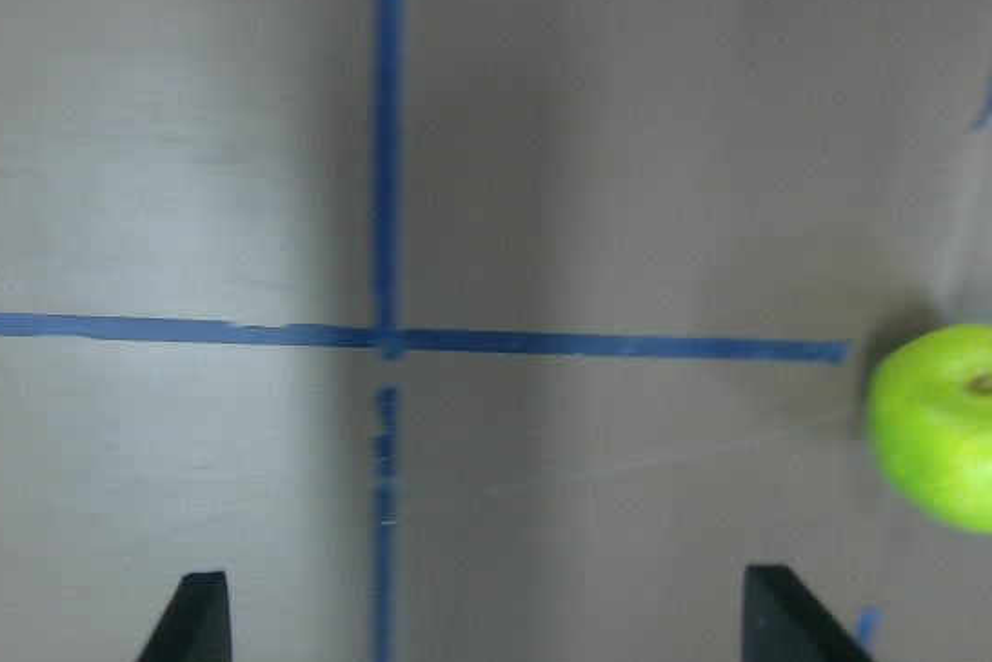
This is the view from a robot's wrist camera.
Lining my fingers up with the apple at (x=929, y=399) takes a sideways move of 18 centimeters right.
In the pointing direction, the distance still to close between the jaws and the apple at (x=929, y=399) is 16 centimeters.
